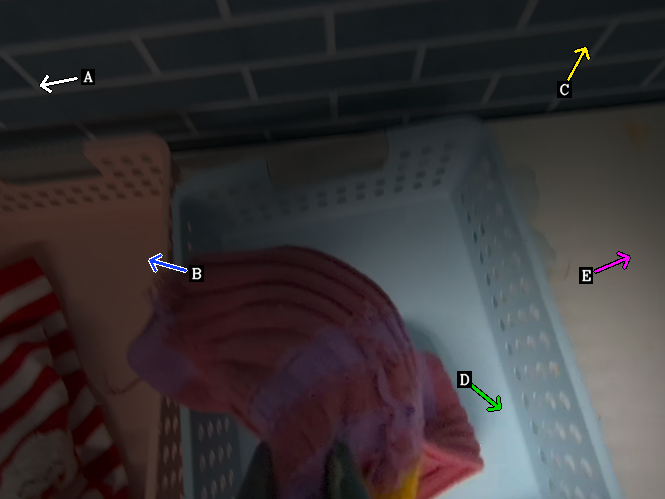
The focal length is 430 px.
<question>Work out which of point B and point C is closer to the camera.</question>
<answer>point C</answer>
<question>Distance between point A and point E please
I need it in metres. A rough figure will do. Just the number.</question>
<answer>0.47</answer>
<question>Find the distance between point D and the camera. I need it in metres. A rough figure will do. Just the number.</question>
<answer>0.32</answer>
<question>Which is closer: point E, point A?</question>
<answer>point A</answer>
